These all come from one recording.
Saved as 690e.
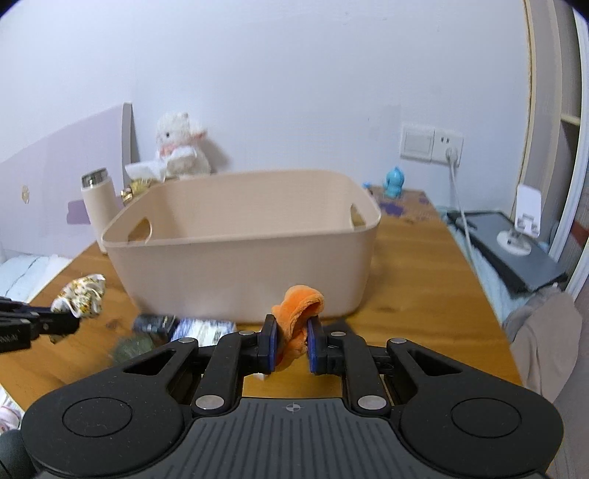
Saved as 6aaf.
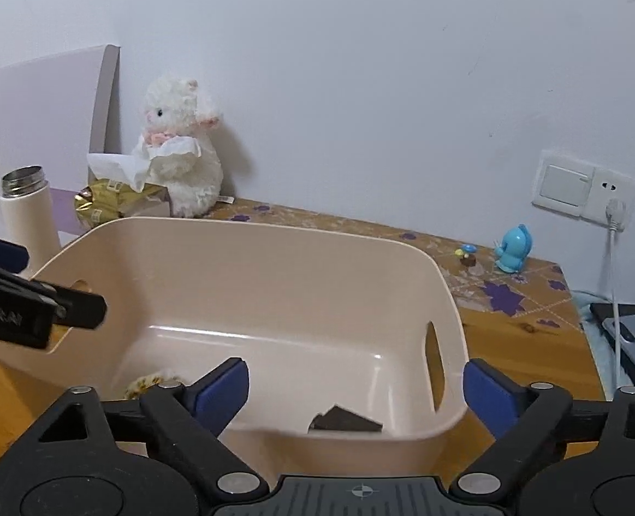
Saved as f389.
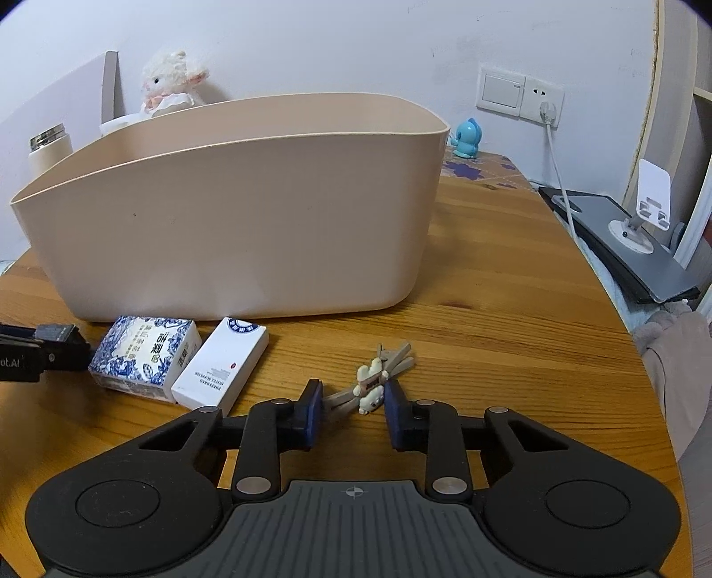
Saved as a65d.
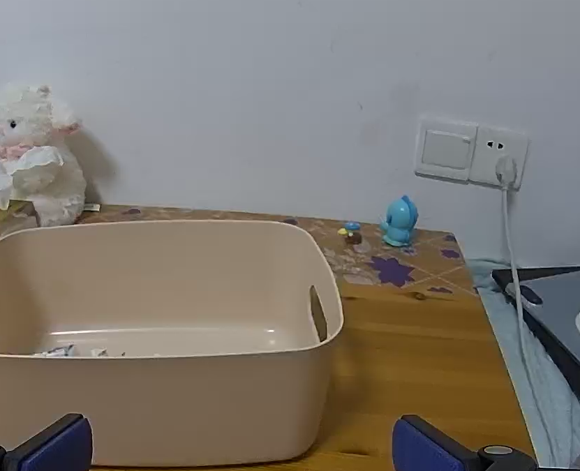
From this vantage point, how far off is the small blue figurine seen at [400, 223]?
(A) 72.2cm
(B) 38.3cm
A
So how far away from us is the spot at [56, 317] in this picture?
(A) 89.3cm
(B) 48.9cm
B
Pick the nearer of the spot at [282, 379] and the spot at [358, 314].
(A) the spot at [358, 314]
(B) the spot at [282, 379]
B
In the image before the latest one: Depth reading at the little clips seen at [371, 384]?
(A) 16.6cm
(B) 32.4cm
A
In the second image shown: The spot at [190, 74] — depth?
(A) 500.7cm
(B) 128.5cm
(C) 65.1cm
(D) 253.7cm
C
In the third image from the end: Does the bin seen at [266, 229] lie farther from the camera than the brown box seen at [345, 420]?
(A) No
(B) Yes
B
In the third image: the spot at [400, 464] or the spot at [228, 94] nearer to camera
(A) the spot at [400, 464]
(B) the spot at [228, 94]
A
